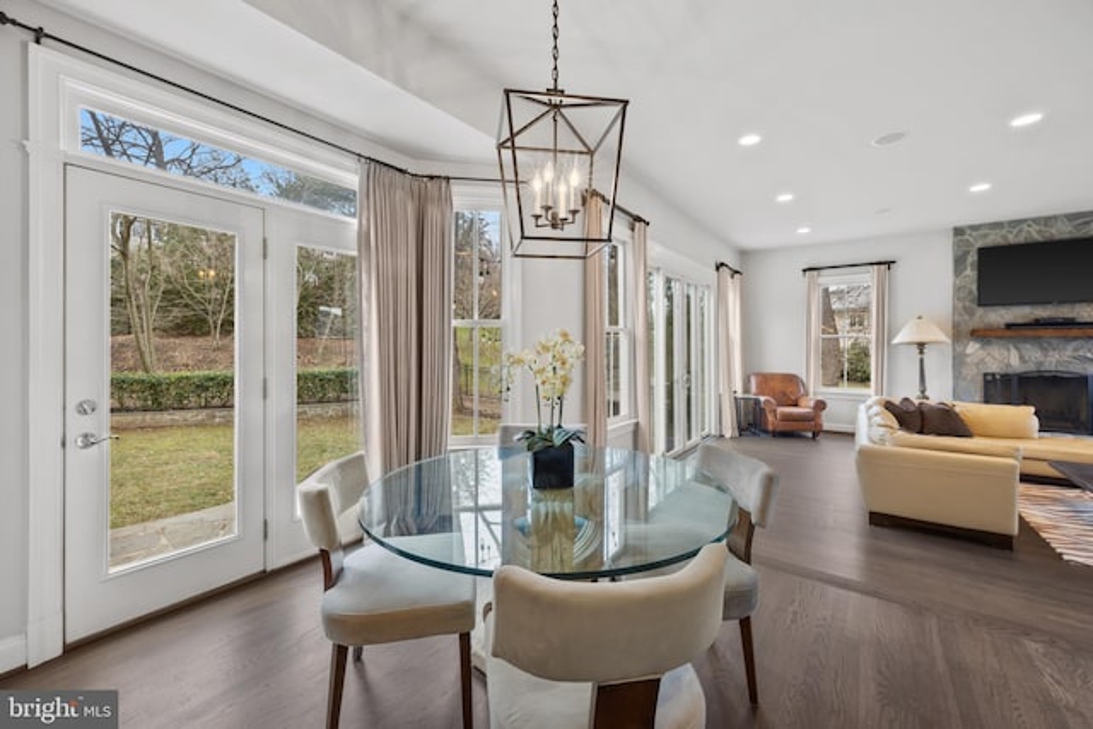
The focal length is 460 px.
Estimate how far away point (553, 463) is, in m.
1.851
